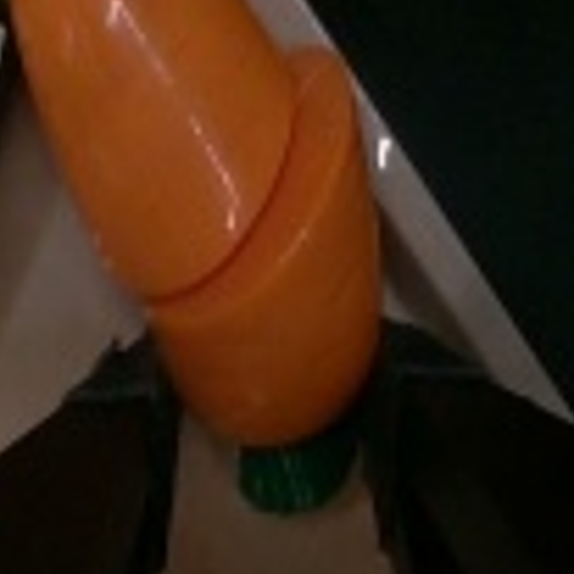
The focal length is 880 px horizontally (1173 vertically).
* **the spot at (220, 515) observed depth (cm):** 16
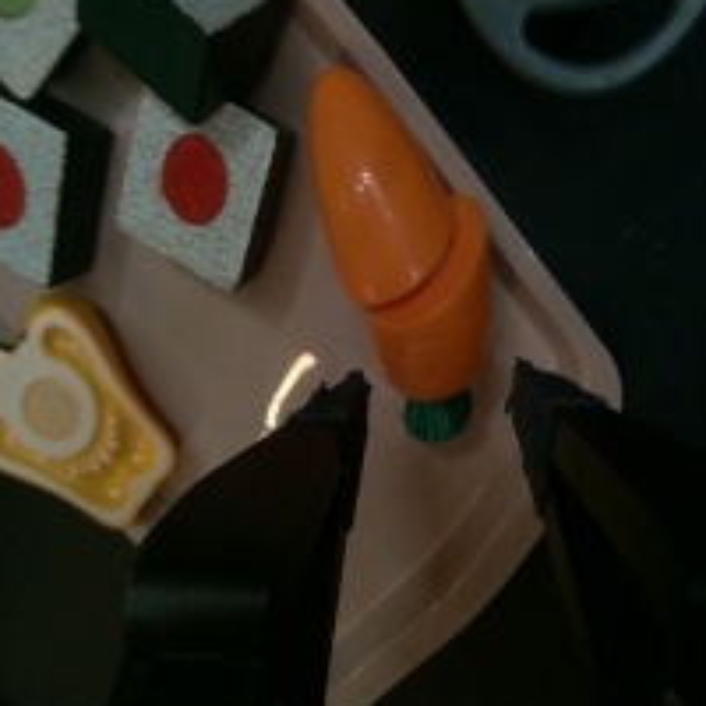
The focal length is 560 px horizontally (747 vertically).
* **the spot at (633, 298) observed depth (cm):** 16
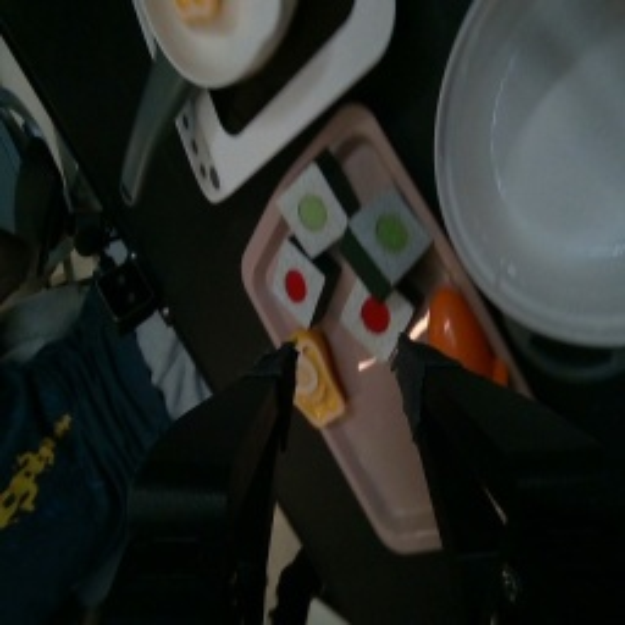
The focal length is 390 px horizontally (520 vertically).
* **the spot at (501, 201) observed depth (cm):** 19
